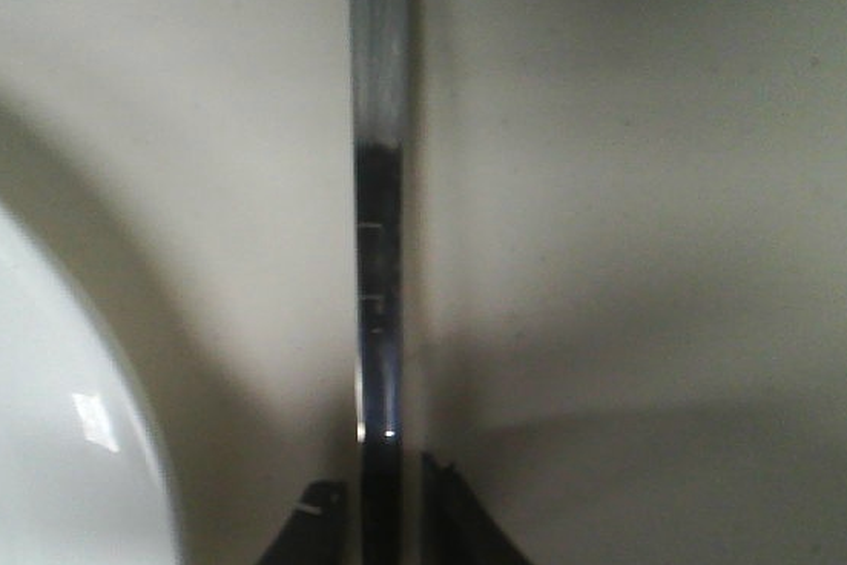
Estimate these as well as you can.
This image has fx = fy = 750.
**Measured only along the gripper's pointing direction, how far away from the fingertips is the thin shiny metal handle near [381, 555], in inches? Leave out the unit.**
0.2

**how far to strafe and how far to raise or lower to aim at the thin shiny metal handle near [381, 555]
[inches]**
left: 0.1, then down: 0.3

